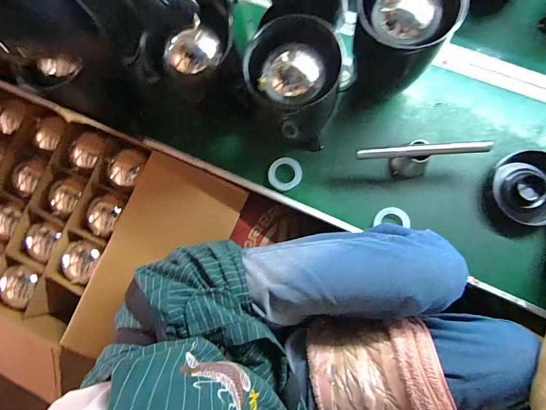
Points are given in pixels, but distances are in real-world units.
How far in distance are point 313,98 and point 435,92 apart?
29.9cm

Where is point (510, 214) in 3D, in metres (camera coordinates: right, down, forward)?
(0.391, 0.017, 0.548)

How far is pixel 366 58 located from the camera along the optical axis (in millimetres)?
557

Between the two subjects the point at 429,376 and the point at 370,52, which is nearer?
the point at 429,376

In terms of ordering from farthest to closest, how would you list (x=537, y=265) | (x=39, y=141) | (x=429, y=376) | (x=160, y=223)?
1. (x=39, y=141)
2. (x=160, y=223)
3. (x=537, y=265)
4. (x=429, y=376)

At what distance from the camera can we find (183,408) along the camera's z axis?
0.709ft

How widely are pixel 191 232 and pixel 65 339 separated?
32.1 centimetres

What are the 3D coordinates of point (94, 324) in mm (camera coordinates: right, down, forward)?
(-355, 238, 634)

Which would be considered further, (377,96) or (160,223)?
(160,223)

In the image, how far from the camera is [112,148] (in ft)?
2.334

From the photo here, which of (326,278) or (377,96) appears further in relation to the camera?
(377,96)

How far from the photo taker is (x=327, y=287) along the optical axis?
17.52 inches

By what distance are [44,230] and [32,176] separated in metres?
0.130

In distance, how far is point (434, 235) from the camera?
1.527 ft

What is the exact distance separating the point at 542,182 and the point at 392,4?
0.371m

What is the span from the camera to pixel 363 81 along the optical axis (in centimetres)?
58.1

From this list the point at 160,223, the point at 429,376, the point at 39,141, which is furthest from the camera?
the point at 39,141

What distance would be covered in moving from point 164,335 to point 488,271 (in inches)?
20.27

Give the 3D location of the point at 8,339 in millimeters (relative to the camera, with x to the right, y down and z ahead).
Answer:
(-585, 300, 704)

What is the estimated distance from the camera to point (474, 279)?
0.546 metres

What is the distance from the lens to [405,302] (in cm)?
42.4

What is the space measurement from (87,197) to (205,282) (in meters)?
0.410

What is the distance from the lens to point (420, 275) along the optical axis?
1.395ft
